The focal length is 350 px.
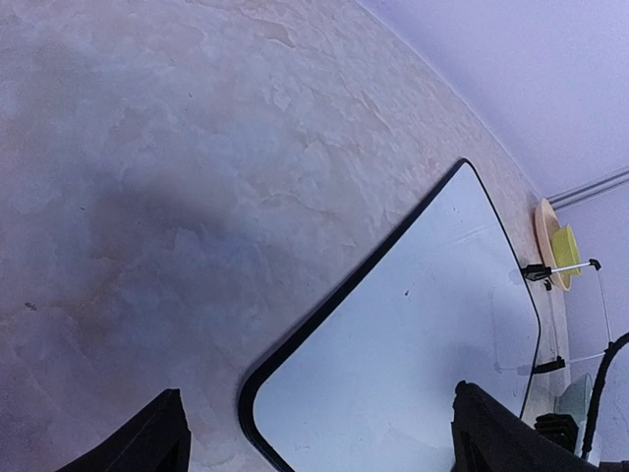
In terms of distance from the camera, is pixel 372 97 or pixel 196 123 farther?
pixel 372 97

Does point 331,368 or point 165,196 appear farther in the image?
point 331,368

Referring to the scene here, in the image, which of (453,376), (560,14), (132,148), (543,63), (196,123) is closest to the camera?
(132,148)

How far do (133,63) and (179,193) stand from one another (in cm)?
8.7

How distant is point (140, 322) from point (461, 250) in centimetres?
30.4

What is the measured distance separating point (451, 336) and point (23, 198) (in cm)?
31.7

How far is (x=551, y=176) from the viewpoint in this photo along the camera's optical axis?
708 millimetres

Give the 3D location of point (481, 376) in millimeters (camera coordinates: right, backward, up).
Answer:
(165, -300, -139)

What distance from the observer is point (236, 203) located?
7.37 inches

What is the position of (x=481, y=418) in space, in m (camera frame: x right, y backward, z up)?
(0.043, -0.075, -0.048)

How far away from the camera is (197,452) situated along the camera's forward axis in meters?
0.132

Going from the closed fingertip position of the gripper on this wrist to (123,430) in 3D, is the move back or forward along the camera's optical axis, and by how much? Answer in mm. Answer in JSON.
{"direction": "back", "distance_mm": 28}

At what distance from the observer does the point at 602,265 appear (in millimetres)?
645

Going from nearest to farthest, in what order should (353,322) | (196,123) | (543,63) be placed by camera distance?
(196,123) → (353,322) → (543,63)

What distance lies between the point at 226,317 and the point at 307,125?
0.149 metres

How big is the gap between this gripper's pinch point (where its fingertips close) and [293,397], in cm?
8.6

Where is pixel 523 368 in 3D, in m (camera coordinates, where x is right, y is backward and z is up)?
(0.272, -0.376, -0.172)

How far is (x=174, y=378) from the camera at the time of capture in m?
0.138

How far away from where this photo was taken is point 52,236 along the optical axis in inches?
4.73

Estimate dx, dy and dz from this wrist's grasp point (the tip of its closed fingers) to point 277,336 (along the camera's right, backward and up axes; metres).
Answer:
(-0.021, -0.084, -0.002)

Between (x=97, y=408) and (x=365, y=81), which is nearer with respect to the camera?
(x=97, y=408)

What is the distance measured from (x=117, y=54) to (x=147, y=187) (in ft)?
0.291

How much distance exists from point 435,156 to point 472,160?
11.6cm

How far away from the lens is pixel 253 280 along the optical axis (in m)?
0.180

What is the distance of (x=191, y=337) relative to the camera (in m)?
0.149

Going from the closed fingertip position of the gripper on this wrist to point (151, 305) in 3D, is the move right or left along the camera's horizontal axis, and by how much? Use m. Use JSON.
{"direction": "left", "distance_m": 0.074}

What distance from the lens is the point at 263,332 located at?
17.5 centimetres
